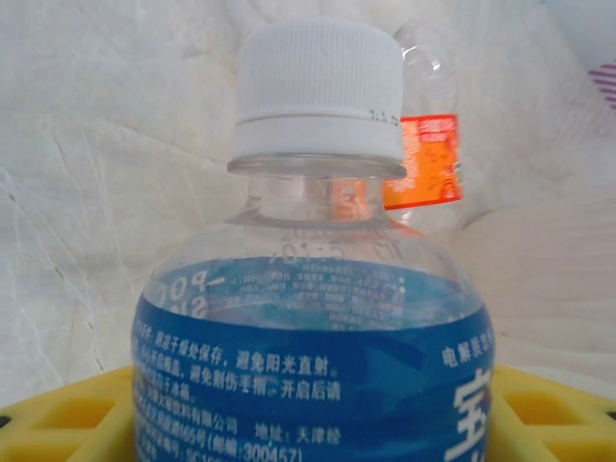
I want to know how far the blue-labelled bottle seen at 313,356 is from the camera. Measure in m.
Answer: 0.053 meters.
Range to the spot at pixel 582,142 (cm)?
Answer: 34.6 centimeters.
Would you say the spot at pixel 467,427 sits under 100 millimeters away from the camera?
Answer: Yes.
